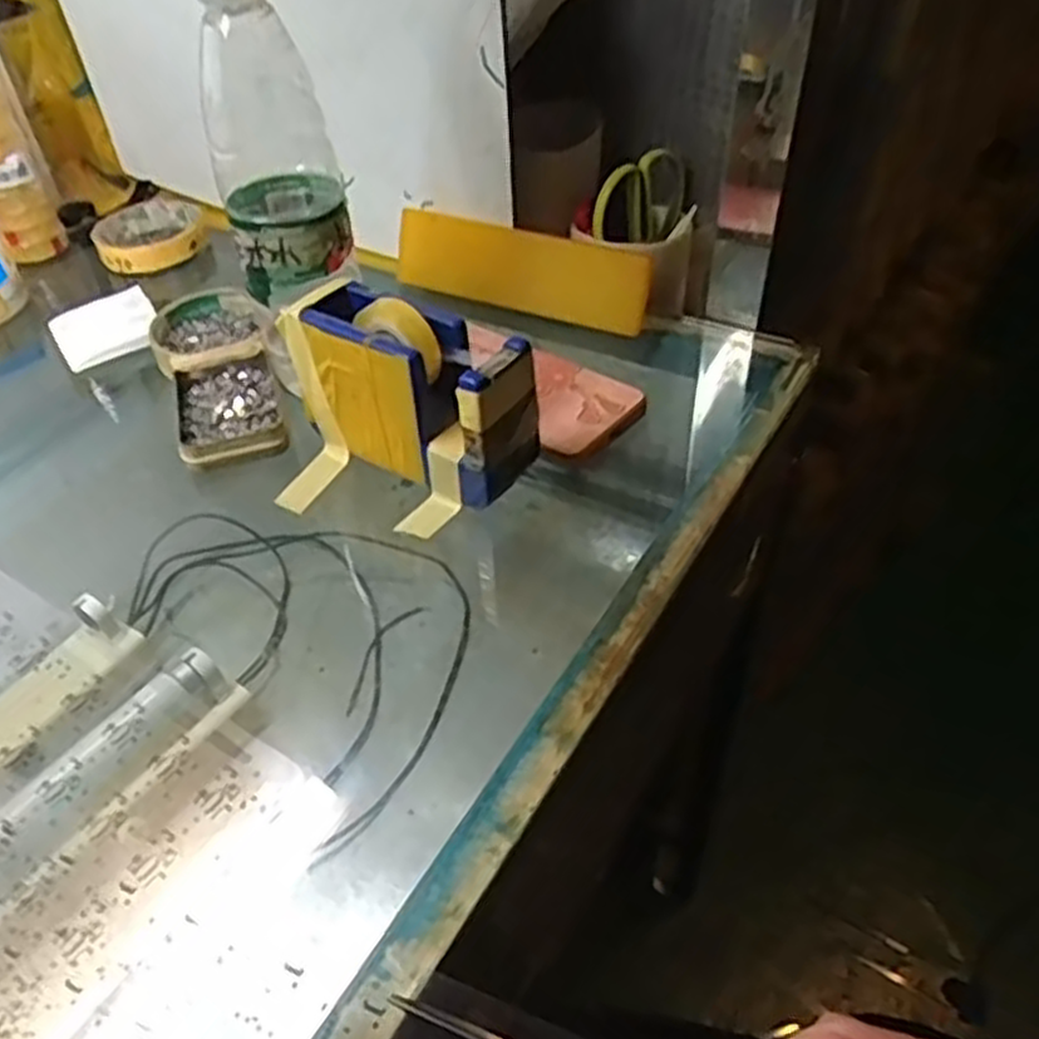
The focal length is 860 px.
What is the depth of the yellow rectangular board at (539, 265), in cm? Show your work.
Edges: (399, 240), (648, 298)
Actual size ≈ 17.3 cm
Size in the image = √((648 - 399)² + (298 - 240)²) = 256 px
Depth = focal length · actual size / size in the image = 860 · 17.3 / 256 = 58.1 cm
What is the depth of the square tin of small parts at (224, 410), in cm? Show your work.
Edges: (176, 422), (281, 399)
Actual size ≈ 6.4 cm
Size in the image = √((281 - 176)² + (422 - 399)²) = 107 px
Depth = focal length · actual size / size in the image = 860 · 6.4 / 107 = 51.4 cm
